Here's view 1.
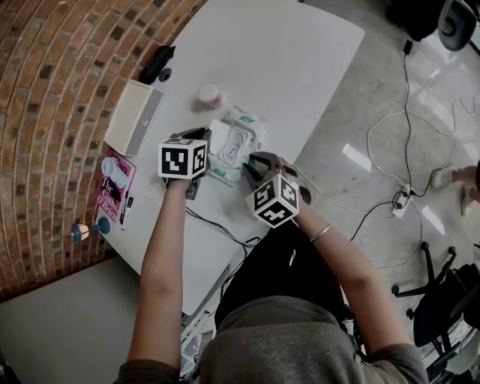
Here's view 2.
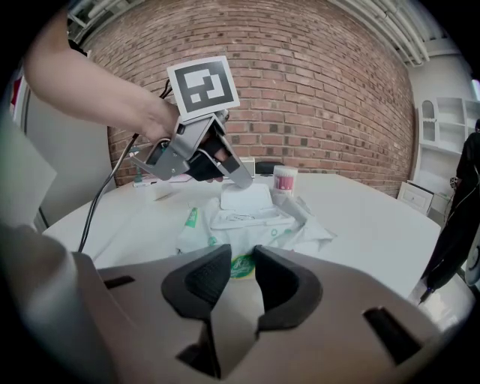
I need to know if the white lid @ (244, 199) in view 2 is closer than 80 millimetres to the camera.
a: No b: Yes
a
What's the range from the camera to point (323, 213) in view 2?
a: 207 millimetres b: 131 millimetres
a
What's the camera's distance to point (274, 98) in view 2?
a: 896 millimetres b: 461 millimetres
b
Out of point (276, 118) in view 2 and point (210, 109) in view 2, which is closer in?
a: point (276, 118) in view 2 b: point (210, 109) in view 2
b
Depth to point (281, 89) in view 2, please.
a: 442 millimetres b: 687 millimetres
a
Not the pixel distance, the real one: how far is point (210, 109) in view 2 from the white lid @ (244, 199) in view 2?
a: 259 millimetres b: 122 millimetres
b
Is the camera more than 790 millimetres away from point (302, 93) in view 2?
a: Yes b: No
b
